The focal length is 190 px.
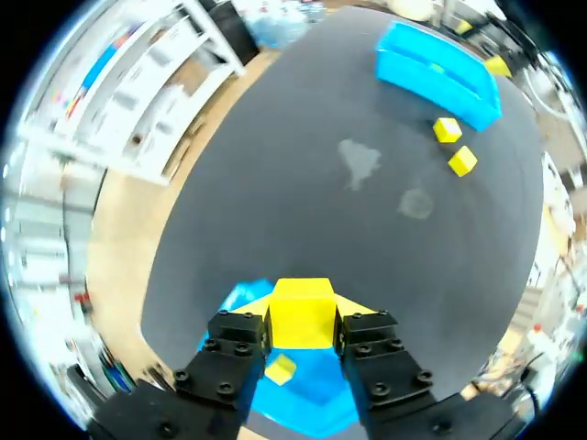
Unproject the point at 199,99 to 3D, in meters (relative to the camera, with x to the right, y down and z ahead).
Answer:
(-0.760, -0.921, 1.059)

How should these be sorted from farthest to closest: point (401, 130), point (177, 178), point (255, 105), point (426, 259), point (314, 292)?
1. point (177, 178)
2. point (255, 105)
3. point (401, 130)
4. point (426, 259)
5. point (314, 292)

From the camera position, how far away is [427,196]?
22.6 centimetres

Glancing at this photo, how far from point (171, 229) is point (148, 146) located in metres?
1.101

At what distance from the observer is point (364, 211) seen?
242mm

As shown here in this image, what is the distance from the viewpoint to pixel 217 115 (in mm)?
1207

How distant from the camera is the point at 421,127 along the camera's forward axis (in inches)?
9.26

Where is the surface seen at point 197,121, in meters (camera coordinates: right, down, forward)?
(-0.789, -0.774, 1.152)

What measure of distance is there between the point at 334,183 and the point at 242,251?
0.519 ft

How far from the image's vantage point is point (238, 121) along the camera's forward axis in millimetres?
294

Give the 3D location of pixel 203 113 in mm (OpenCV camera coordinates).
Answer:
(-809, -905, 1236)

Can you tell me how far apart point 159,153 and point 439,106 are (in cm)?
150.1

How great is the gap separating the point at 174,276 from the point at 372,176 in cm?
36.2

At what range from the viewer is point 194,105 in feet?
3.469

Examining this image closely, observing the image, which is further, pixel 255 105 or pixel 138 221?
pixel 138 221

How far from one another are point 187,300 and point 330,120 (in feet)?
1.236

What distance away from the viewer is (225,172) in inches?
11.22

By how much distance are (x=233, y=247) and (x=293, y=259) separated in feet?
0.300

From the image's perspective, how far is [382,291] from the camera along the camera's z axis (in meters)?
0.227

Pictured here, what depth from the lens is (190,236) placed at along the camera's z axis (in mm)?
284

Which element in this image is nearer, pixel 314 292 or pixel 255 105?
pixel 314 292

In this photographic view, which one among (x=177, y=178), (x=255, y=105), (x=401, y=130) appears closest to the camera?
(x=401, y=130)
